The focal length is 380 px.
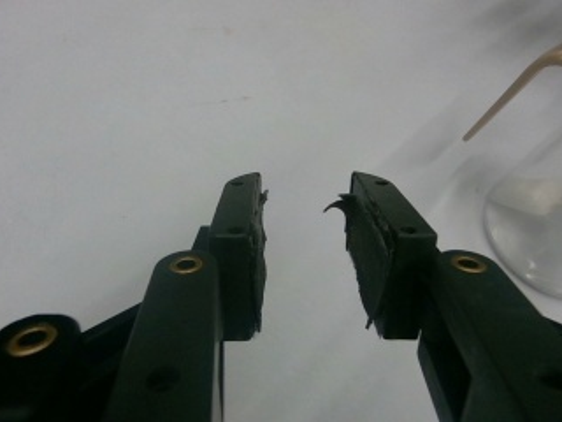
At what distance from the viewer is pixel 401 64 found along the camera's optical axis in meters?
0.29

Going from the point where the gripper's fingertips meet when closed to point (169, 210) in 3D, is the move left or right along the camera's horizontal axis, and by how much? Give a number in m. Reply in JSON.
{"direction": "left", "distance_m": 0.067}

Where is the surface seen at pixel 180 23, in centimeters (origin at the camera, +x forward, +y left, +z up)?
(27.7, 7.4, 13.7)

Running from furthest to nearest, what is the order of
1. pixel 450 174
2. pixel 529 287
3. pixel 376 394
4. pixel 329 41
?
pixel 329 41 > pixel 450 174 > pixel 529 287 > pixel 376 394

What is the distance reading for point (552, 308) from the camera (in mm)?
198

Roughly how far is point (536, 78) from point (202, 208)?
286mm

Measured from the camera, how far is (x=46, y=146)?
8.08 inches

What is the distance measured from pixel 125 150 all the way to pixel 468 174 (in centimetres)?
20.5

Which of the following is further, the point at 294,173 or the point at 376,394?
the point at 294,173

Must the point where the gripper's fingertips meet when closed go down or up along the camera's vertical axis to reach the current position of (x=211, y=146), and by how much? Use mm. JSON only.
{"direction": "up", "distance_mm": 39}

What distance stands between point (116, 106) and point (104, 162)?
43 mm

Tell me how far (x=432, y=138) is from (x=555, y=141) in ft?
0.31

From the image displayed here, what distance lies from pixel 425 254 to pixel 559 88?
31.1cm

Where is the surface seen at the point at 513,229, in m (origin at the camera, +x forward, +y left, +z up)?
(0.221, -0.135, -0.011)

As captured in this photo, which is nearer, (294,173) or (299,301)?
(299,301)

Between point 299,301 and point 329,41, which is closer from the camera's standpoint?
point 299,301

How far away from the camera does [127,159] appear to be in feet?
0.68

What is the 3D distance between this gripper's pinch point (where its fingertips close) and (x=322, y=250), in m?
0.09

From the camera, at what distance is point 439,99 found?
0.894 ft

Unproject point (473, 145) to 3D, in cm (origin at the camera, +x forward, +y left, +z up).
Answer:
(25.2, -12.7, 4.4)

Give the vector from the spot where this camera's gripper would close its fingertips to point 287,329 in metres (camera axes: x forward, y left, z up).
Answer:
(0.060, 0.007, -0.051)

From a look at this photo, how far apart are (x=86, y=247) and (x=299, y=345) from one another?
0.11m

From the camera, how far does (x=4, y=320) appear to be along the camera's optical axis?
157 mm

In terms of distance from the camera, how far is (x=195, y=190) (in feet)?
0.67

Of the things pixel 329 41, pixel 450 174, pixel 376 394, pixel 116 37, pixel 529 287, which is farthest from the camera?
pixel 329 41

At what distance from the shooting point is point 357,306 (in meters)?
0.18

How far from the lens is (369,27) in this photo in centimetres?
30.7
